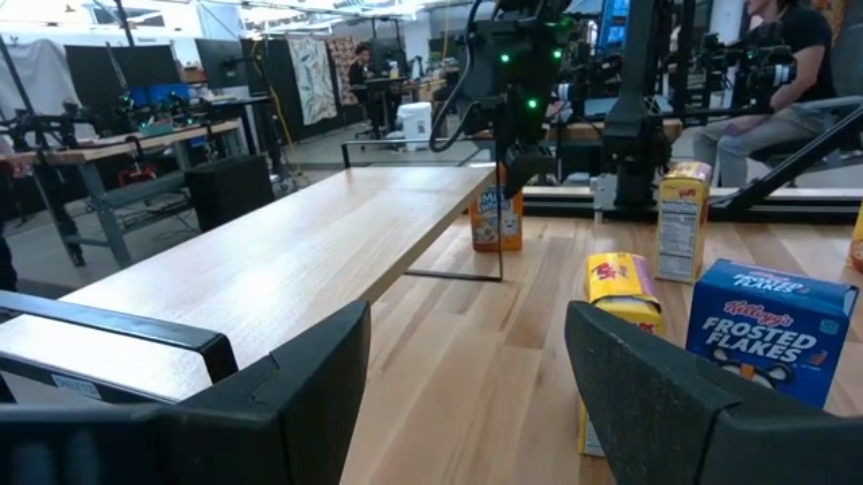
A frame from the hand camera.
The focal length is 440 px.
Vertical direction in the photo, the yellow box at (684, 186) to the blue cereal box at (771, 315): down.
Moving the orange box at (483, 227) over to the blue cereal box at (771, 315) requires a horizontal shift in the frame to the right.
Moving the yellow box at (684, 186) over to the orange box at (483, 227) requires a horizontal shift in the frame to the left.
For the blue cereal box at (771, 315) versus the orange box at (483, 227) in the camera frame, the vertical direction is down.
